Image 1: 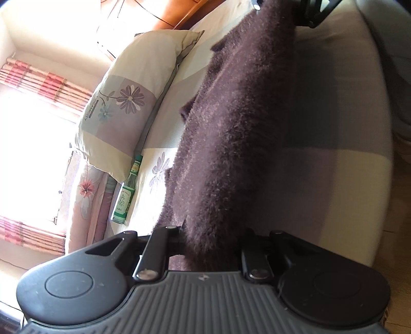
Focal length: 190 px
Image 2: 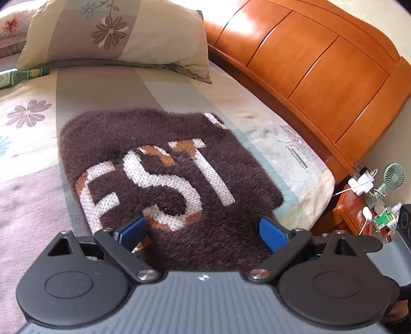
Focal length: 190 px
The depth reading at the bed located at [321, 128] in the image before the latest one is 134 millimetres.
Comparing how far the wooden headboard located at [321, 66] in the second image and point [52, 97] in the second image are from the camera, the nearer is point [52, 97] in the second image.
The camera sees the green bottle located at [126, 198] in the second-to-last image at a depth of 585 millimetres.
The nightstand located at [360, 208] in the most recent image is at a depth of 471 millimetres.
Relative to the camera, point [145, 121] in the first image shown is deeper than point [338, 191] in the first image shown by 518 millimetres.
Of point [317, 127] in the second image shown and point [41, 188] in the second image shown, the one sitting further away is point [317, 127] in the second image shown.
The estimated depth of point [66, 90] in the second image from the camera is 324 millimetres.
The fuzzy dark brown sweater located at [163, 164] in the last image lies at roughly 201 millimetres from the camera.
